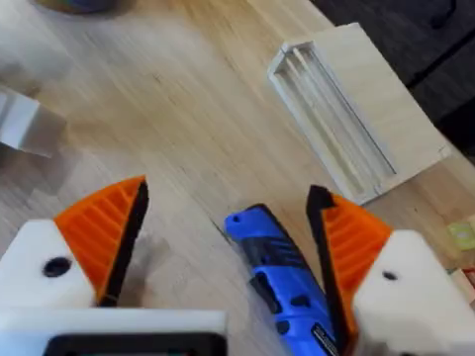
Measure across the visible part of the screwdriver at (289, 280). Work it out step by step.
True size ≈ 4.7 cm
Edge pixels: (261, 298), (309, 269)
Apparent size = √((309 - 261)² + (298 - 269)²) = 56 px
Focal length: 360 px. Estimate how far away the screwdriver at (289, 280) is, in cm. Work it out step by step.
Depth = focal length · true size / apparent size = 360 · 4.7 / 56 = 30.2 cm
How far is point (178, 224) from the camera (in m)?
0.327
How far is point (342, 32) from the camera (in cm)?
40.8
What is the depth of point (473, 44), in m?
2.112
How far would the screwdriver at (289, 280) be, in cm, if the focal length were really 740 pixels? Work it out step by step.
Depth = focal length · true size / apparent size = 740 · 4.7 / 56 = 62.1 cm
